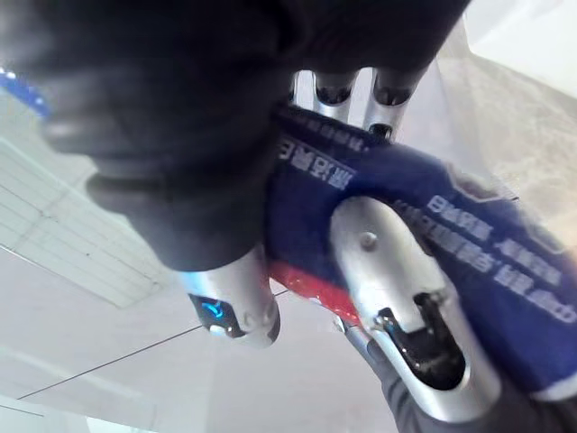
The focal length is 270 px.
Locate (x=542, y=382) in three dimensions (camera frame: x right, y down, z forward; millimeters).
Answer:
(74, 44, 74)

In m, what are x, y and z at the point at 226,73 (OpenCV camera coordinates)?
(-0.009, -0.027, 0.048)

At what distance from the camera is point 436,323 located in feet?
0.200

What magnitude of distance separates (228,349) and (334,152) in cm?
68.1

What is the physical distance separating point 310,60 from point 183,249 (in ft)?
0.185

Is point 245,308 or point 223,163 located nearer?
point 223,163

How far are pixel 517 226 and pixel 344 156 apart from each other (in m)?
0.054

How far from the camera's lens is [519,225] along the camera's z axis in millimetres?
78

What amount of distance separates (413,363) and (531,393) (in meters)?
0.043

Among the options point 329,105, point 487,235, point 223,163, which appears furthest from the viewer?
point 329,105

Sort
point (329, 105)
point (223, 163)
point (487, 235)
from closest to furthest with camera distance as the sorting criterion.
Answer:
point (223, 163)
point (487, 235)
point (329, 105)

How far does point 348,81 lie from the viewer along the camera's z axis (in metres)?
0.100

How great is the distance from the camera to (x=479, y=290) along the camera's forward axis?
77 millimetres

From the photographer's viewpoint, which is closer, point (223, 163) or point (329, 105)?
point (223, 163)

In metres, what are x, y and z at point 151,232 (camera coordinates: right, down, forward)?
(-0.032, 0.001, 0.067)

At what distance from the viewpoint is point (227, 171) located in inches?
2.46

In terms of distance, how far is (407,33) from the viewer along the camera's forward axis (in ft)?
0.209

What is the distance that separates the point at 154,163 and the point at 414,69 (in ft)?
0.260

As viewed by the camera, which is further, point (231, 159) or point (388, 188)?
point (388, 188)

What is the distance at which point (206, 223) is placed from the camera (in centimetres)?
6.6

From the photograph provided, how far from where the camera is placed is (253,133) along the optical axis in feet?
0.206

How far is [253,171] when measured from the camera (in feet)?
0.230
